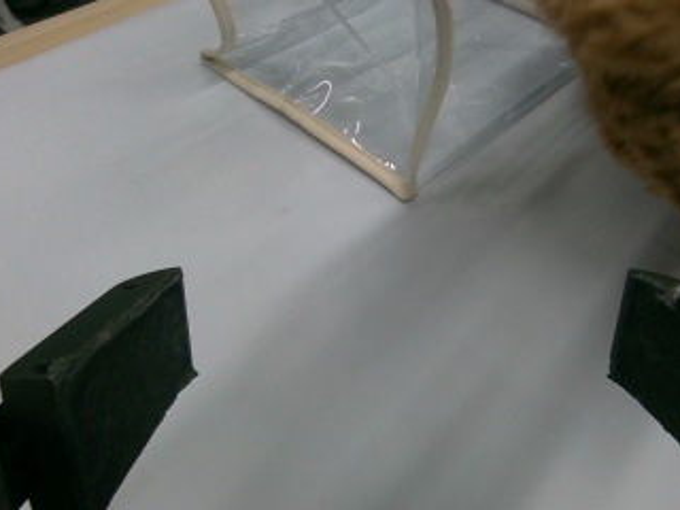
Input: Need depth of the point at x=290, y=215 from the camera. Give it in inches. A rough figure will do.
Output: About 10 in.
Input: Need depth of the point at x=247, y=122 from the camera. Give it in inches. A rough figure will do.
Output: About 12 in.
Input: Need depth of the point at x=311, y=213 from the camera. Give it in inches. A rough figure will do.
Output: About 10 in.
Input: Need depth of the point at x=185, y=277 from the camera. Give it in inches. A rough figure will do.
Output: About 9 in.
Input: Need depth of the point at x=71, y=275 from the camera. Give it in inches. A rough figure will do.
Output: About 9 in.
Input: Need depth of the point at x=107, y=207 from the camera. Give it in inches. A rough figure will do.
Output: About 10 in.
